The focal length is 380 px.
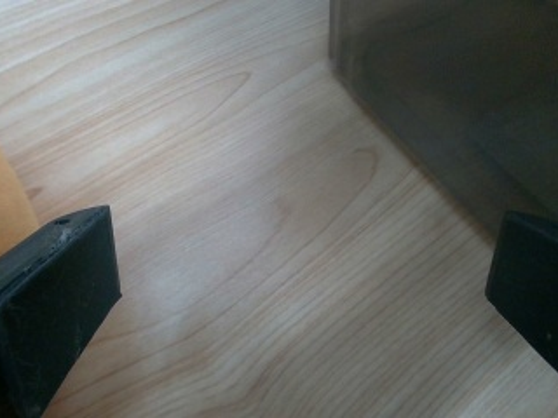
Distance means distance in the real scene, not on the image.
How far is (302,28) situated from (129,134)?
96 mm

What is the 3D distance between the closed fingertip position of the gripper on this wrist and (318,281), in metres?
0.02

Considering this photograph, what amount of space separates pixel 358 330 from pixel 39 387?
0.296 ft

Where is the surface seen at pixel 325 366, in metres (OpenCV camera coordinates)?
(0.014, 0.049, 0.117)

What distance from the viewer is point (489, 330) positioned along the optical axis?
12.3 centimetres

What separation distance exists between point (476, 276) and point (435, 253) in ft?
0.05

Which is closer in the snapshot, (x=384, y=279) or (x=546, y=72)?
(x=384, y=279)

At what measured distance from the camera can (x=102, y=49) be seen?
175 mm

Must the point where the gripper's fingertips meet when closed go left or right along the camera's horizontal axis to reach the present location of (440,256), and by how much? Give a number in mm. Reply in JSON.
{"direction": "right", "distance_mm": 50}

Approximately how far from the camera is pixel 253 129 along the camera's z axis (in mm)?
156

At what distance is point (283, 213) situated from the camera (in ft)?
0.46

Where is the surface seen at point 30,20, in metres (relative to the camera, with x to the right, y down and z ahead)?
(-0.124, -0.094, 0.183)

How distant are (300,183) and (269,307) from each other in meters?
0.05

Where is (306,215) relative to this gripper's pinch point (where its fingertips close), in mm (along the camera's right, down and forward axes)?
(4, -5, 26)

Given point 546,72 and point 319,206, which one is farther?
point 546,72

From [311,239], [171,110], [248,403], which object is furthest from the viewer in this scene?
[171,110]

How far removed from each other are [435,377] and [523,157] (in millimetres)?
92

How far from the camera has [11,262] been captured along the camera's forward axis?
6.3cm

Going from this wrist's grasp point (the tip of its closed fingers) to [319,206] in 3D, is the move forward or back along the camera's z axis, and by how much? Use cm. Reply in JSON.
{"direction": "forward", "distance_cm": 2.7}

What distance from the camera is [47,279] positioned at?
0.06 metres

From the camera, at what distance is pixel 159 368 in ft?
0.38

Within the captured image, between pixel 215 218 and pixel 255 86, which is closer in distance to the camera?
pixel 215 218

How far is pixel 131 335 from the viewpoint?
0.12 meters

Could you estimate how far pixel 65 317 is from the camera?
0.221 ft

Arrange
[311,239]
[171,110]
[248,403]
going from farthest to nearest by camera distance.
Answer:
[171,110] → [311,239] → [248,403]

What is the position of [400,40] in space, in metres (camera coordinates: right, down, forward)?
(0.056, -0.078, 0.178)

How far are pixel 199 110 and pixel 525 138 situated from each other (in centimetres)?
13.4
